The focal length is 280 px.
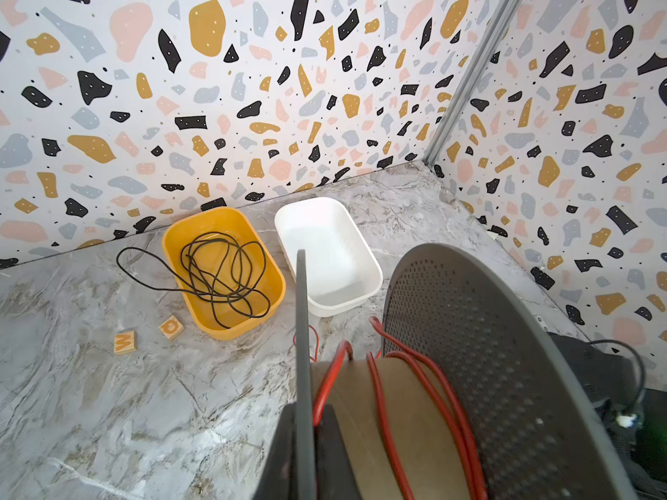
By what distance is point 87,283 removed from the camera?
0.487 m

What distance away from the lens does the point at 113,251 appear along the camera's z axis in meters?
0.532

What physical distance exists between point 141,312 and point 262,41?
0.481 meters

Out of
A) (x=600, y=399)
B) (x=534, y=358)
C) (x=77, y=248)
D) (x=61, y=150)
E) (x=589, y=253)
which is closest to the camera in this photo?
(x=534, y=358)

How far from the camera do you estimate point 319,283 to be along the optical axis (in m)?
0.582

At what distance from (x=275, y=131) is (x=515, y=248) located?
0.678m

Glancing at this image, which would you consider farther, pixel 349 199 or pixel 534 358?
pixel 349 199

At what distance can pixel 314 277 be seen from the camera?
58.6cm

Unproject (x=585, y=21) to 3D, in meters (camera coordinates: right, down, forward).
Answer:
(0.464, -0.396, 0.585)

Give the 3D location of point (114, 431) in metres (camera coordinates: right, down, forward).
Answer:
(-0.323, 0.249, 0.377)

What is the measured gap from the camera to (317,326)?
52.9cm

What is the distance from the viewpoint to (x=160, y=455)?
0.374 metres

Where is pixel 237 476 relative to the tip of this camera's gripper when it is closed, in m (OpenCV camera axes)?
(-0.130, 0.249, 0.289)

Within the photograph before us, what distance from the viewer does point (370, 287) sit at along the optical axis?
1.840ft

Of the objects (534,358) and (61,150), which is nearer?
(534,358)

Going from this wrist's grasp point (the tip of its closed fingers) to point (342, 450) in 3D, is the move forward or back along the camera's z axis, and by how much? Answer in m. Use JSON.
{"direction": "back", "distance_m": 0.021}

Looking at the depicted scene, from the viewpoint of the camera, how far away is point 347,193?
0.754m

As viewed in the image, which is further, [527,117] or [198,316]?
[527,117]

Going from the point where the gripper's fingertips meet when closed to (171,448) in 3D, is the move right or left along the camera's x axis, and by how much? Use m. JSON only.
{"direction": "left", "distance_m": 0.229}

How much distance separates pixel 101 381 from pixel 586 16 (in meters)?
1.037

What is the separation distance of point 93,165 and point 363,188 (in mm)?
584

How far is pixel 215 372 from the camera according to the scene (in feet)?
1.474

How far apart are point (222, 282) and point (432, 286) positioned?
46.1 centimetres

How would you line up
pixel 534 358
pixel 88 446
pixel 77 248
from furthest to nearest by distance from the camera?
pixel 77 248, pixel 88 446, pixel 534 358

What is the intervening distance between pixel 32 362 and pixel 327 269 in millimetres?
521

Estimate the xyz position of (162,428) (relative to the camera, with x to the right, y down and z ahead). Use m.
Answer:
(-0.258, 0.250, 0.392)

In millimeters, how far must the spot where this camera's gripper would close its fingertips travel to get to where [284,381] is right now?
410
